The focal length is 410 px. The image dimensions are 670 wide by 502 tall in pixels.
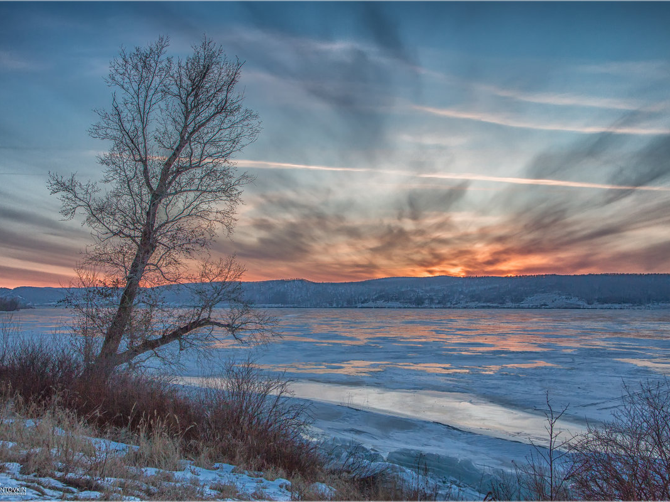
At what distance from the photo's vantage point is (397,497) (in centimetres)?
727

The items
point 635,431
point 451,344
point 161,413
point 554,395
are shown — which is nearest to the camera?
point 635,431

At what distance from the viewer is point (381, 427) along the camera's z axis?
12.6 meters

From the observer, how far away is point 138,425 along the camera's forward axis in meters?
8.19

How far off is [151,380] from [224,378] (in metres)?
4.76

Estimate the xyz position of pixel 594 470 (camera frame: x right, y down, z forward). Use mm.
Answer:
(4295, 3658, 7032)

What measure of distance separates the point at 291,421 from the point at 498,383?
1230cm

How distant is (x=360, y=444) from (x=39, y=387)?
7.80 metres

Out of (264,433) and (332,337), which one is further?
(332,337)

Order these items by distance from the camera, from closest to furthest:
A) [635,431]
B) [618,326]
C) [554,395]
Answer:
[635,431] → [554,395] → [618,326]

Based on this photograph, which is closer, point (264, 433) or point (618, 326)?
point (264, 433)

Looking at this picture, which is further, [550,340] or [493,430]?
[550,340]

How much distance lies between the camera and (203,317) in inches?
518

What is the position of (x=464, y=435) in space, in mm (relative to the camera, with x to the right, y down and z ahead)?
(3640, 5235, 11834)

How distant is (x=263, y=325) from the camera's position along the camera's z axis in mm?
13216

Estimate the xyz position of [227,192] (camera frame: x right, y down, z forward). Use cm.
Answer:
(-370, -201, 1404)

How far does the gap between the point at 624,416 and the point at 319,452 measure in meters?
9.83

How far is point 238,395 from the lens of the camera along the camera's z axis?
8.82 meters

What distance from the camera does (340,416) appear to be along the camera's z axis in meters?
13.5

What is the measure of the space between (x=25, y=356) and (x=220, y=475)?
7407 mm

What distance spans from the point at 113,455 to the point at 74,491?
1.26m

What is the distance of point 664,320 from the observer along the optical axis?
70902 mm

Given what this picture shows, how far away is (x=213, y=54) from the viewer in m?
14.3
